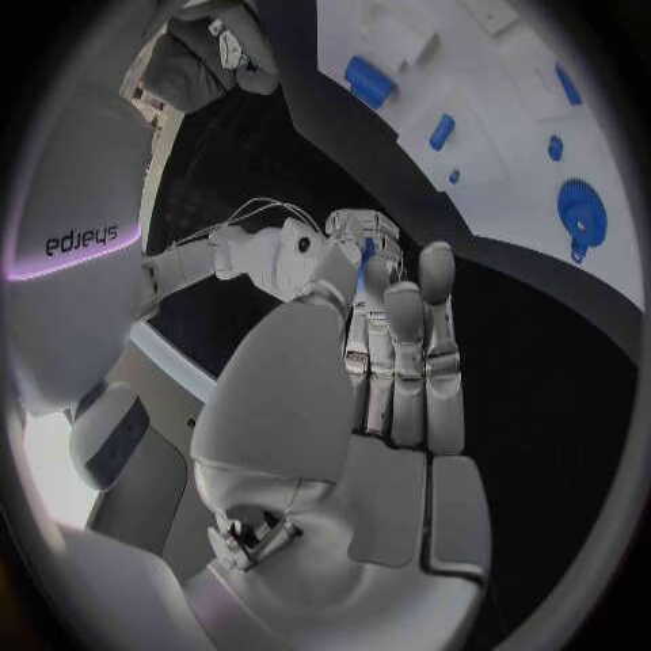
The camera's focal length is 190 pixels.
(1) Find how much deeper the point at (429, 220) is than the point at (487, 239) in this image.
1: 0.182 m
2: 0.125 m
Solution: 1
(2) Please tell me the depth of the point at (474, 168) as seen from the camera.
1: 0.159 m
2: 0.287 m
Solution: 1
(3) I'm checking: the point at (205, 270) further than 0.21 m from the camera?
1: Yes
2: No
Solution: 1
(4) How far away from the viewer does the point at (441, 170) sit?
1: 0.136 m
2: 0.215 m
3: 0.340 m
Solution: 2
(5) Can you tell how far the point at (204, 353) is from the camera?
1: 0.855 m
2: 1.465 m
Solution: 2
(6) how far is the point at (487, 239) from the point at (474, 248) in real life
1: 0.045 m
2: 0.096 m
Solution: 2
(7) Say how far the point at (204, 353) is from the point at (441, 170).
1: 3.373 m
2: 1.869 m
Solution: 2
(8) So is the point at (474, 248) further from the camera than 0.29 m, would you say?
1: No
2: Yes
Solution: 2
